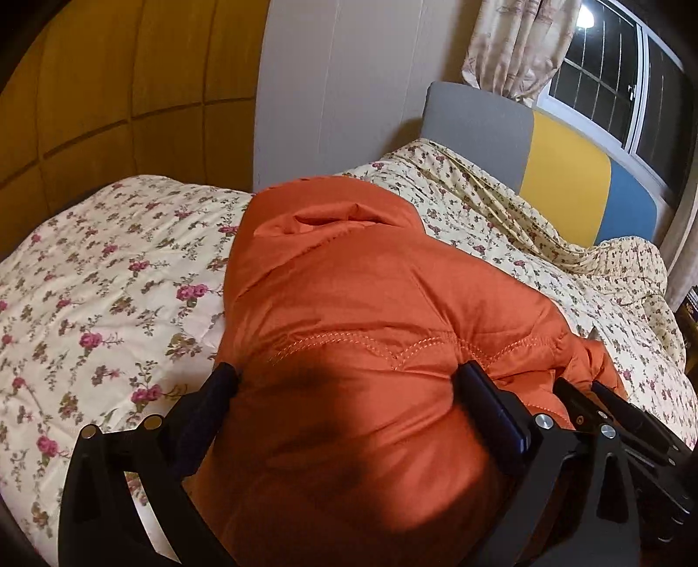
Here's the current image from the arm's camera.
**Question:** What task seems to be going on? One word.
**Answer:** Folding

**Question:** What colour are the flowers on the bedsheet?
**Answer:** The flowers are pink.

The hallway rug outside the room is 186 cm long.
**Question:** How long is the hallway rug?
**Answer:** 186 cm

**Question:** is the camera less than 0.05 m away from the puffy orange quilted jacket at pixel (371, 305)
Yes or no?
**Answer:** No.

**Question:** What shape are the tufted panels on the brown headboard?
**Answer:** The panels are roughly rectangular.

